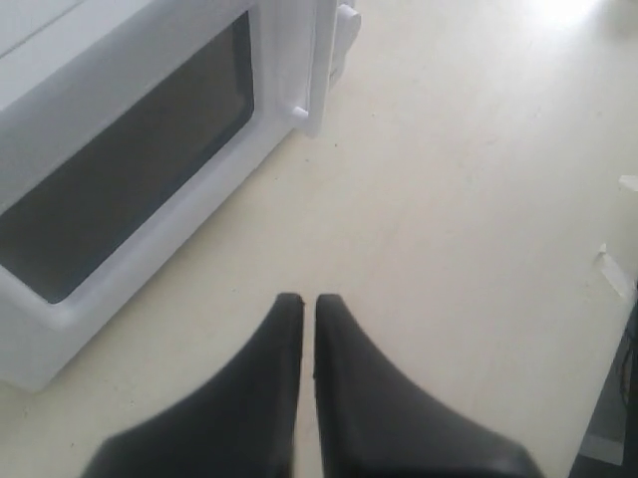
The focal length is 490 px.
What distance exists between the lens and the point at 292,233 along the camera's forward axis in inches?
18.89

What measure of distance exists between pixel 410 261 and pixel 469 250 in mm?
61

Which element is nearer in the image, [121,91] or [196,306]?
[121,91]

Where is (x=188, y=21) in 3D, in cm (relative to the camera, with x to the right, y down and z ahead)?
(-7.5, -11.5, 29.0)

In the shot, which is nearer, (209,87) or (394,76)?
(209,87)

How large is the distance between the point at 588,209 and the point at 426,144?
7.06 inches

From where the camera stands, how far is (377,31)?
622 mm

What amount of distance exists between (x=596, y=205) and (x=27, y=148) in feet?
1.689

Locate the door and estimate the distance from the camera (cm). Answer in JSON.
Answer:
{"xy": [131, 169], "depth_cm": 33.3}

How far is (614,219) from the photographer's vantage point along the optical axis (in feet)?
1.679

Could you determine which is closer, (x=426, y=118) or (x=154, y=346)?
(x=154, y=346)

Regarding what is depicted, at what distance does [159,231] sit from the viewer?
1.295 feet

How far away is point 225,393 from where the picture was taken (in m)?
0.076

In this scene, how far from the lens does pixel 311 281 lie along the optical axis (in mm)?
457

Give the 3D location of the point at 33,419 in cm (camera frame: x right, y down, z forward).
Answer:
(-22.3, 15.9, 38.9)

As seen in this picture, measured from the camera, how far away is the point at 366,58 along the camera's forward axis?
0.598 metres

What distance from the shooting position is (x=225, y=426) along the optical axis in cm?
6.4

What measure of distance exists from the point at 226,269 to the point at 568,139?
0.404 metres
